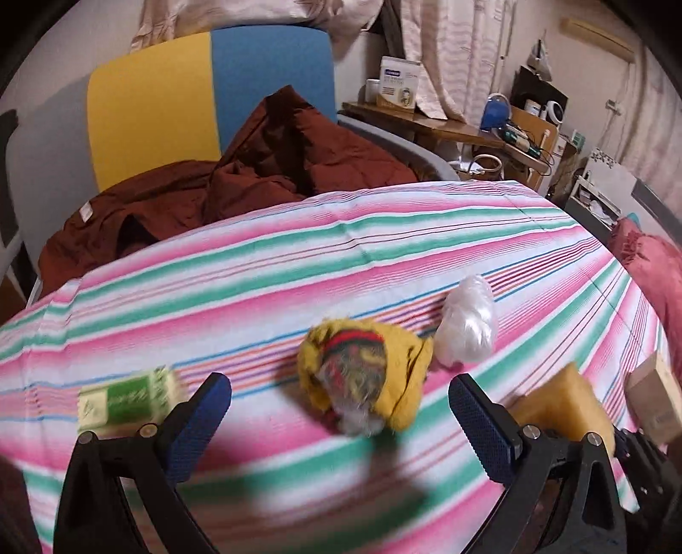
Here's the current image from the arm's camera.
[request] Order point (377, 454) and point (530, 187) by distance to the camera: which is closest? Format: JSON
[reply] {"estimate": "point (377, 454)"}
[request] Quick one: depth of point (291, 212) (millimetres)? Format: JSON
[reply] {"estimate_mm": 262}
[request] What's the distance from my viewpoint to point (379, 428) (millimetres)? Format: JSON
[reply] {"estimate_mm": 115}
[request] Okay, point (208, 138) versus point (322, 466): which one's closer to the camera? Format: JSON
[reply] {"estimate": "point (322, 466)"}
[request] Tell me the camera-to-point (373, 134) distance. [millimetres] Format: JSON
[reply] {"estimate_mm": 590}
